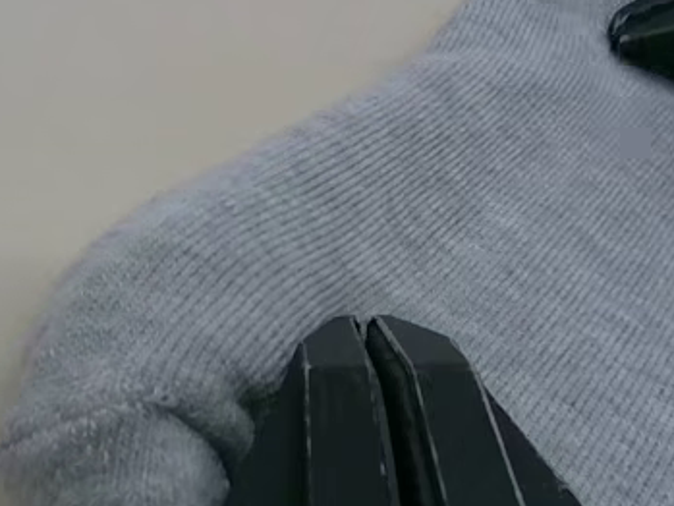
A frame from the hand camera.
What distance separates the surface at (373,211) from the surface at (468,253)?
1.6 cm
Can you estimate how far the surface at (298,481) is from the surface at (589,60)?
12.7 cm
Please give distance of the surface at (460,246) from the surface at (365,134).
2.3 cm
From the camera's point of view, which is nearer: the surface at (365,134) or the surface at (145,323)?
The surface at (145,323)
